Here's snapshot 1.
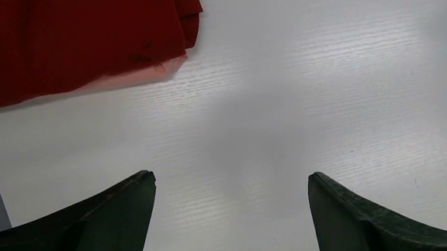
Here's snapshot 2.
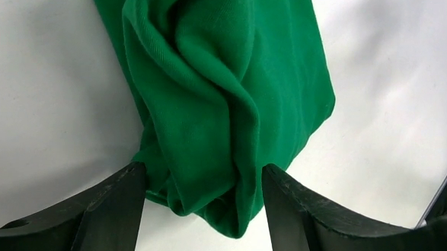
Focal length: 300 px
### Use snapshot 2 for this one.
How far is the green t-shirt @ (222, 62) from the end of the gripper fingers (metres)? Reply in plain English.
My estimate: 0.054 metres.

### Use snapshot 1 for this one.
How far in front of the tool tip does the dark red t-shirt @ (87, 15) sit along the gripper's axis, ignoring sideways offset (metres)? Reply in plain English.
0.141 metres or so.

